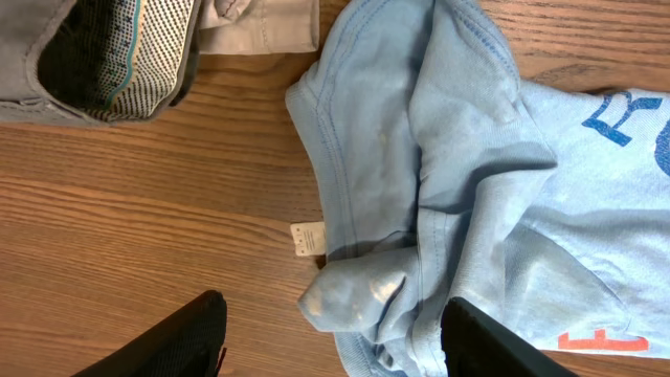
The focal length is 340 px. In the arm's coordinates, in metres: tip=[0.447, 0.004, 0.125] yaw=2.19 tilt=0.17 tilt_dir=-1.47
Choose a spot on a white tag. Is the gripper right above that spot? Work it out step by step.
White tag: at (308, 231)
Where the gripper would land: (364, 169)
Gap right in the image ≈ -0.037 m
Gap up in the image ≈ -0.049 m
Image right, in the arm's axes = (cos(yaw), sin(yaw)) = (cos(2.19), sin(2.19)) = (-0.580, 0.814)
Image up, in the arm's axes = (-sin(yaw), cos(yaw)) = (-0.814, -0.580)
Move = gap right * image right + gap up * image up = -0.037 * (-0.580, 0.814) + (-0.049) * (-0.814, -0.580) = (0.061, -0.002) m
Goal = tip + move = (0.447, 0.004) + (0.061, -0.002) = (0.508, 0.002) m
Distance to move = sqrt(0.061^2 + (-0.002)^2) = 0.061 m
Lined up (within 0.02 m)? 0.061 >= 0.02, so no
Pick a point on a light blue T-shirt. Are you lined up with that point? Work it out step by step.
Light blue T-shirt: at (494, 174)
Where the gripper would land: (364, 169)
Gap right in the image ≈ 0.074 m
Gap up in the image ≈ 0.006 m
Image right, in the arm's axes = (cos(yaw), sin(yaw)) = (cos(2.19), sin(2.19)) = (-0.580, 0.814)
Image up, in the arm's axes = (-sin(yaw), cos(yaw)) = (-0.814, -0.580)
Move = gap right * image right + gap up * image up = 0.074 * (-0.580, 0.814) + 0.006 * (-0.814, -0.580) = (-0.048, 0.057) m
Goal = tip + move = (0.447, 0.004) + (-0.048, 0.057) = (0.399, 0.061) m
Distance to move = sqrt((-0.048)^2 + 0.057^2) = 0.075 m
Lined up (within 0.02 m)? 0.075 >= 0.02, so no
